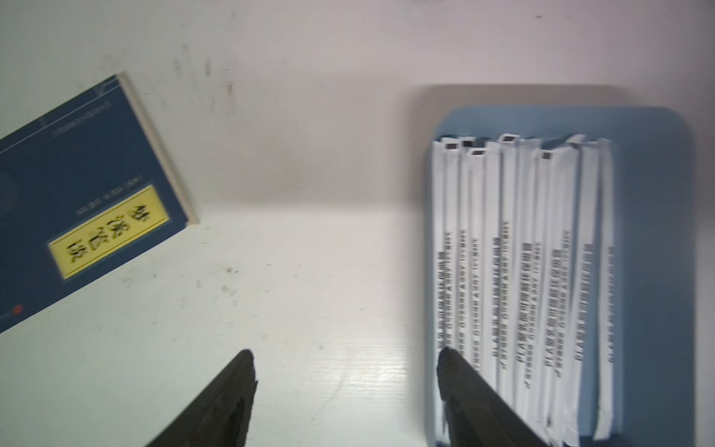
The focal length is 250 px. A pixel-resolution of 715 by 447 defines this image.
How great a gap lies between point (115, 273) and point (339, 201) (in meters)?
0.196

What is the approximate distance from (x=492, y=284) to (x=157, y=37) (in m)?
0.340

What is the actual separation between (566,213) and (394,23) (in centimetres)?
20.9

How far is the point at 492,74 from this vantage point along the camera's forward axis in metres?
0.215

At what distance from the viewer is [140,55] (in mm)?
209

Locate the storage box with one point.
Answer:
[653, 193]

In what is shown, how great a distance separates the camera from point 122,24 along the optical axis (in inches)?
8.24

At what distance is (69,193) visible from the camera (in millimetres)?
200

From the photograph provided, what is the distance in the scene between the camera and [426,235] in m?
0.212

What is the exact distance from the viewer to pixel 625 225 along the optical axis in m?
0.213

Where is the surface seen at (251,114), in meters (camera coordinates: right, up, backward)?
(-0.086, 0.083, -0.211)

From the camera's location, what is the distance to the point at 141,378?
0.685ft

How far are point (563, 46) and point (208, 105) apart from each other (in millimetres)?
308

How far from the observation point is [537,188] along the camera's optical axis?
0.210 meters

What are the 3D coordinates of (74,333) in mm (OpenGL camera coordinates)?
(-233, -88, -207)
